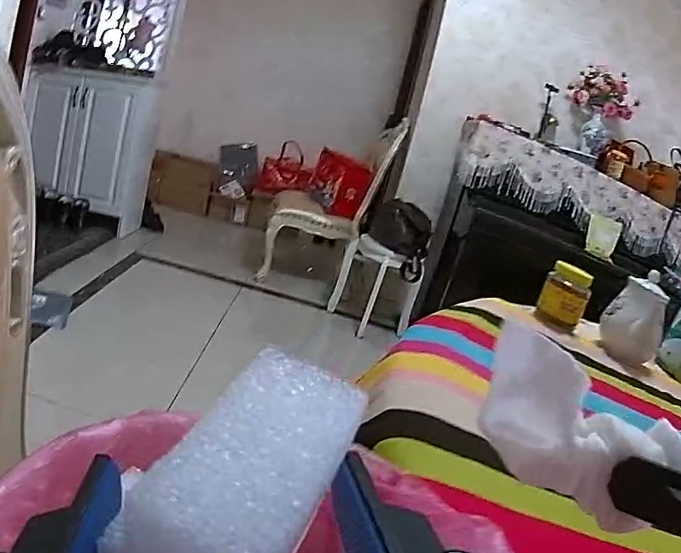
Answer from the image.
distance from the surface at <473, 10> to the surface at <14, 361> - 2.86 m
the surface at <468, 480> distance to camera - 0.36 m
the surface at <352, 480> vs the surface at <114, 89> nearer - the surface at <352, 480>
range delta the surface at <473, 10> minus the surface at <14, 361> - 2.15 m
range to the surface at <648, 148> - 2.71 m
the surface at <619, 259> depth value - 2.53 m
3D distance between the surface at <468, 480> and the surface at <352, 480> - 0.30 m
